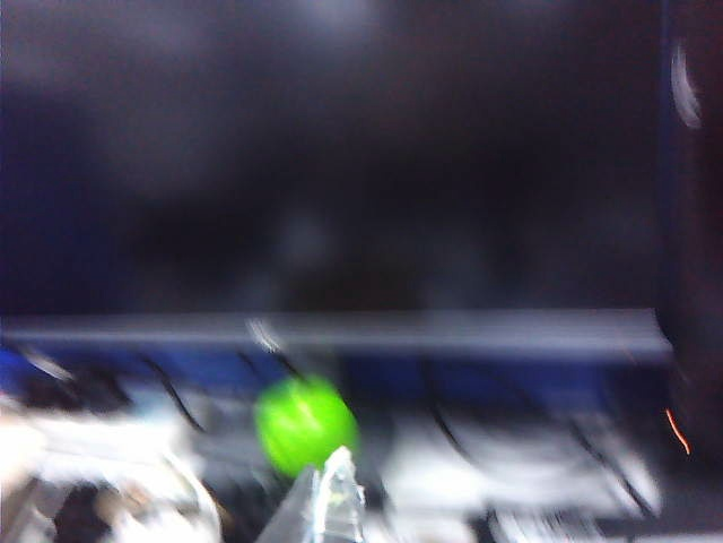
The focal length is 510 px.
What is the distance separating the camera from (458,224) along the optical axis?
0.39 m

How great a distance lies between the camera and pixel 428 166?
0.38 meters

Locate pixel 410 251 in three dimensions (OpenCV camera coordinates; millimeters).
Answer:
(33, -14, 399)

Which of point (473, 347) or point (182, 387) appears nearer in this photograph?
point (473, 347)

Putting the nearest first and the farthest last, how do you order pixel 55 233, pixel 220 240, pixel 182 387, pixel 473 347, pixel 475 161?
pixel 475 161 < pixel 473 347 < pixel 220 240 < pixel 55 233 < pixel 182 387

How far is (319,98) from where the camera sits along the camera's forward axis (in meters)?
0.39

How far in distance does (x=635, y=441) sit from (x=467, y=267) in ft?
0.84

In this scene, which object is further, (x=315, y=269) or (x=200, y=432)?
(x=200, y=432)

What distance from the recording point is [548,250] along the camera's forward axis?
374 millimetres

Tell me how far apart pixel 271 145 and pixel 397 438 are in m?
0.31

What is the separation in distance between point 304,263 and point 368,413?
0.22 m

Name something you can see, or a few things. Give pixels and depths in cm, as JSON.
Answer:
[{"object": "green ball", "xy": [302, 421], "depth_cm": 42.6}]

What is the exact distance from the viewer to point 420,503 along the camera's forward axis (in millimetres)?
439

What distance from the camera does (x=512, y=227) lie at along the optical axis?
0.38m

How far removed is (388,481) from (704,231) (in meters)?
0.32

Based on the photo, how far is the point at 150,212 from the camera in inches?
17.57

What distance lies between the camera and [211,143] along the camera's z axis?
0.42 meters

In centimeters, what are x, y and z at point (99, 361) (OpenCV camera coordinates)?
(-30.1, 10.3, 58.1)
